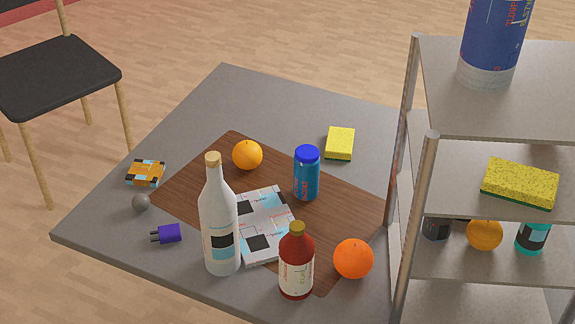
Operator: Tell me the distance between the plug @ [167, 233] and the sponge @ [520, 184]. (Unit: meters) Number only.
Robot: 0.74
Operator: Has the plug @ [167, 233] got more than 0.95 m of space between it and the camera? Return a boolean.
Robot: True
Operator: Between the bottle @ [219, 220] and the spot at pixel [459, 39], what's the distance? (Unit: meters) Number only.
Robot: 0.55
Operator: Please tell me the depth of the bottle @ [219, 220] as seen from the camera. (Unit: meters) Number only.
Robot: 1.20
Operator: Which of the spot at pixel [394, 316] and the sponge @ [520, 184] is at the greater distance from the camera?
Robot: spot at pixel [394, 316]
